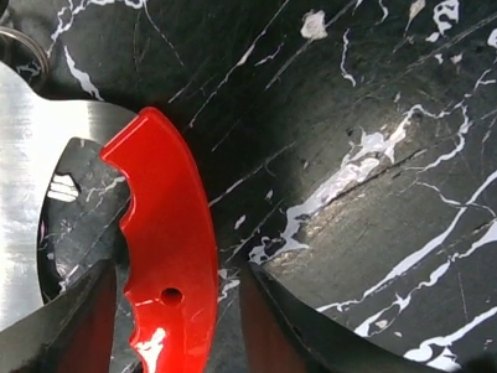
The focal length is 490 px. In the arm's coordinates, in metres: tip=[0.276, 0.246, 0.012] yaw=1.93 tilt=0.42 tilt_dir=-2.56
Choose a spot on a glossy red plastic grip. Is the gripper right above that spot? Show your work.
Glossy red plastic grip: pixel (167, 264)
Spot straight below the gripper: (176, 270)
Gap right in the image ≈ -0.001 m
Gap up in the image ≈ 0.005 m
Image right, in the arm's axes = (cos(yaw), sin(yaw)) = (cos(1.93), sin(1.93)) = (-0.352, 0.936)
Image up, in the arm's axes = (-sin(yaw), cos(yaw)) = (-0.936, -0.352)
Move = gap right · image right + gap up · image up = -0.001 · (-0.352, 0.936) + 0.005 · (-0.936, -0.352) = (-0.004, -0.003) m
Goal = tip + move = (0.276, 0.246) + (-0.004, -0.003) = (0.272, 0.243) m
Length of the move = √((-0.004)² + (-0.003)²) = 0.005 m
Lined up (within 0.02 m)? 0.005 < 0.02, so yes
